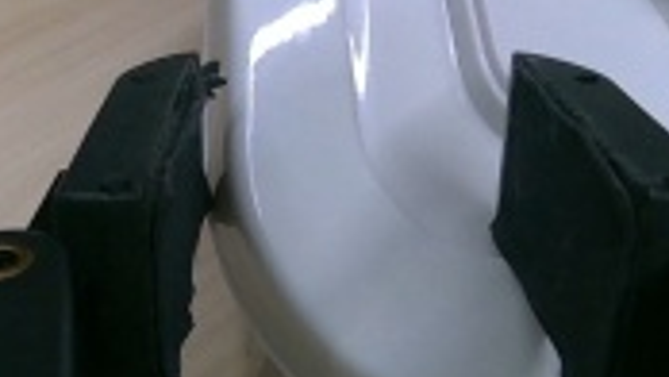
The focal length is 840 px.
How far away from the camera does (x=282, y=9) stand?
0.13 metres

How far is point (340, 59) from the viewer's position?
12.6 centimetres

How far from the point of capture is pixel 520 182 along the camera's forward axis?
0.328 ft

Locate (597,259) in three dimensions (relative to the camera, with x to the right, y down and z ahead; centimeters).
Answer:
(2.5, 0.7, 8.2)

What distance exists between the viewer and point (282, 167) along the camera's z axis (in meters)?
0.11

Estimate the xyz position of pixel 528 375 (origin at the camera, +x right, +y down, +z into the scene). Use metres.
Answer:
(0.022, 0.021, 0.102)

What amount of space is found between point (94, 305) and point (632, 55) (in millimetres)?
127

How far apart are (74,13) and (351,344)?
0.20 meters

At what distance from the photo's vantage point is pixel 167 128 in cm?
8.7

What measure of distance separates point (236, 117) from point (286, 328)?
3.0 centimetres

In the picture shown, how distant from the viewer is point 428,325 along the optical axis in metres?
0.10

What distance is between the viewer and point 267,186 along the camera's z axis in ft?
0.35

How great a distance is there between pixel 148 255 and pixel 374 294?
1.38 inches

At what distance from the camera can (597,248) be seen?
82mm

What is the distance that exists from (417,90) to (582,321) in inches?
2.46

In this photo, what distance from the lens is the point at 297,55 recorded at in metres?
0.12

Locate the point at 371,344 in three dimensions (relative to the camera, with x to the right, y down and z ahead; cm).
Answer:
(0.4, 1.8, 9.9)
